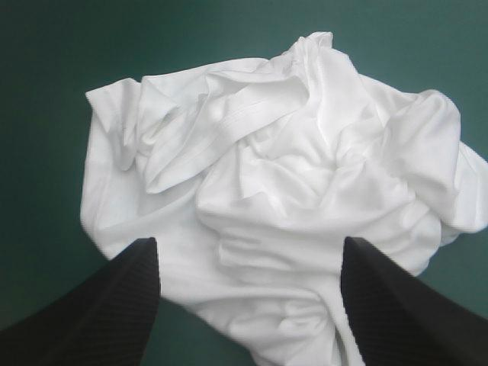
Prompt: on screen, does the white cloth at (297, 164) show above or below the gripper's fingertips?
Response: above

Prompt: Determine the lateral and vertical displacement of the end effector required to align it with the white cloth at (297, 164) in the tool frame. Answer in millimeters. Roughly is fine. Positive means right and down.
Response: (41, 31)

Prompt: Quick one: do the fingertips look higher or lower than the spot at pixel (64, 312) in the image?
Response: higher

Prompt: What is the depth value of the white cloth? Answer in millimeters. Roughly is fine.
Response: 296

